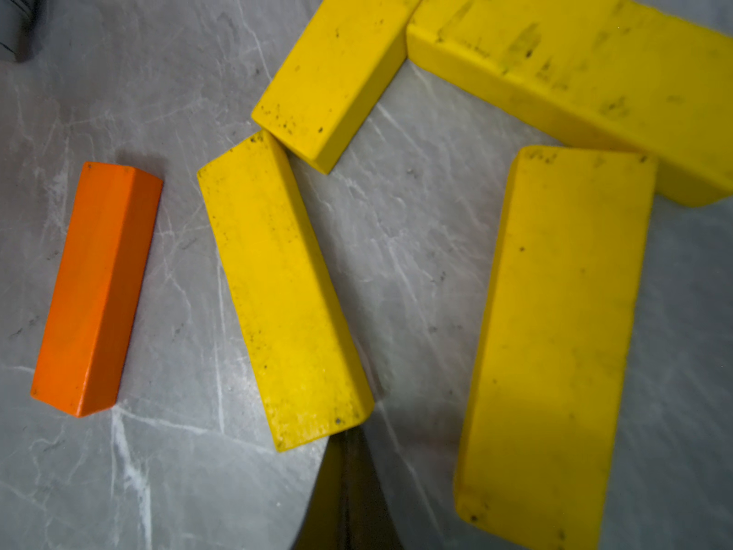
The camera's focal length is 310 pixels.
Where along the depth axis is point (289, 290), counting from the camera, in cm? Somewhere near 9.4 cm.
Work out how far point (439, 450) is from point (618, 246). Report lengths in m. My estimate is 0.069 m.
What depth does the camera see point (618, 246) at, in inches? The camera is 3.1 in from point (618, 246).
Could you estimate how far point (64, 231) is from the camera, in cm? About 13.6 cm from the camera.
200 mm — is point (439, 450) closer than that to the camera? yes
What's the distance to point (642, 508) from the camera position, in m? 0.084 m or so.
